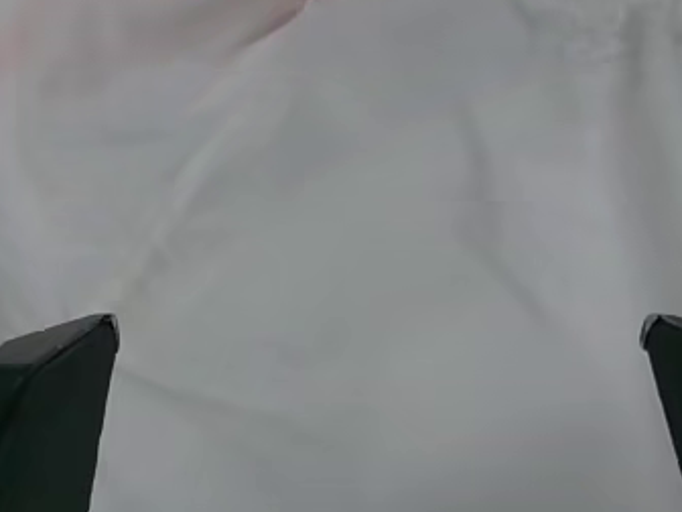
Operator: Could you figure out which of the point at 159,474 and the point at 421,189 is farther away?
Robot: the point at 421,189
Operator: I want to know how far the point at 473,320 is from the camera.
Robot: 19.7cm
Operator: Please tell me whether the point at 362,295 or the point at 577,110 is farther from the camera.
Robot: the point at 577,110
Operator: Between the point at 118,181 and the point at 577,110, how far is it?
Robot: 14.0cm
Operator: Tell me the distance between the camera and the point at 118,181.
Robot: 22.4cm
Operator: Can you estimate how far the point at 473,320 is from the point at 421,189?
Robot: 4.6cm
